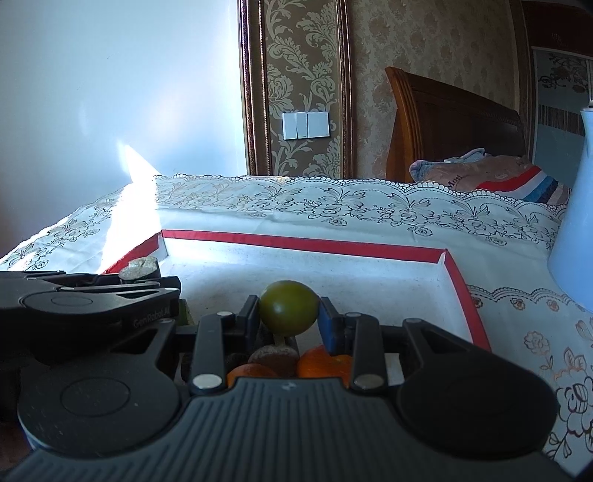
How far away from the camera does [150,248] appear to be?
0.285 m

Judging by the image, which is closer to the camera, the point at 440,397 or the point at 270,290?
the point at 440,397

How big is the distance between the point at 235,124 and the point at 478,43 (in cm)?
175.4

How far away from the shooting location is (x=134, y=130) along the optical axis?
0.715 meters

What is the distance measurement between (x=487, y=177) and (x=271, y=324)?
1155 mm

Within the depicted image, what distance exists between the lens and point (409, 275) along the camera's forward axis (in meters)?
0.246

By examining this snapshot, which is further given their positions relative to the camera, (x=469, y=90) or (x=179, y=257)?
(x=469, y=90)

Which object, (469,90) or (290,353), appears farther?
(469,90)

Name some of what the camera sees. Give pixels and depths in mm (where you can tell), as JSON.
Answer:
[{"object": "wooden headboard", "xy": [451, 122], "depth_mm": 1120}, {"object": "sugarcane", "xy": [141, 267], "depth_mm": 179}, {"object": "pale blue vessel", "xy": [576, 223]}, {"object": "round green fruit", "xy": [289, 307], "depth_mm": 129}, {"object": "tray", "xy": [296, 242], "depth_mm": 272}]

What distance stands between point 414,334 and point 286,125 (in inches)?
33.79

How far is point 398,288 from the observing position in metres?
0.237

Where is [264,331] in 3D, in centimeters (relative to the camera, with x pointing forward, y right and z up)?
(14.5, -1.3, -5.3)

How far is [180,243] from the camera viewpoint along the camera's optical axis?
299 mm

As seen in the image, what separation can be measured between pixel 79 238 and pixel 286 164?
0.678 metres

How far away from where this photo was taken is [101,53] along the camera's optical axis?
56.3 centimetres

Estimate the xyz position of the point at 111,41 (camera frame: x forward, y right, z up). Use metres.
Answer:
(0.558, -0.549, 0.600)

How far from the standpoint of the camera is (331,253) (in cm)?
26.2

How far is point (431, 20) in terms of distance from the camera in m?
0.971
